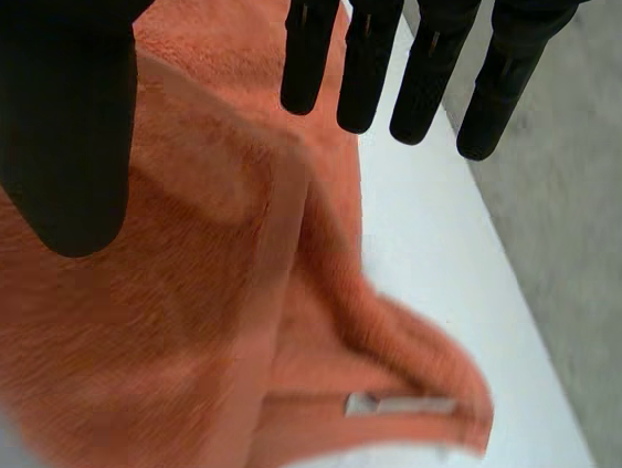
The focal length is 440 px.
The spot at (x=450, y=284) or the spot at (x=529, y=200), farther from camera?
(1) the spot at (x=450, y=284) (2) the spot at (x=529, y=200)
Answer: 2
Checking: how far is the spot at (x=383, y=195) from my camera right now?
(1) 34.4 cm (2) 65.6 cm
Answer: 1
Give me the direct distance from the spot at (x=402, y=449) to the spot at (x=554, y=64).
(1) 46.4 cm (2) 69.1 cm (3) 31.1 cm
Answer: 1
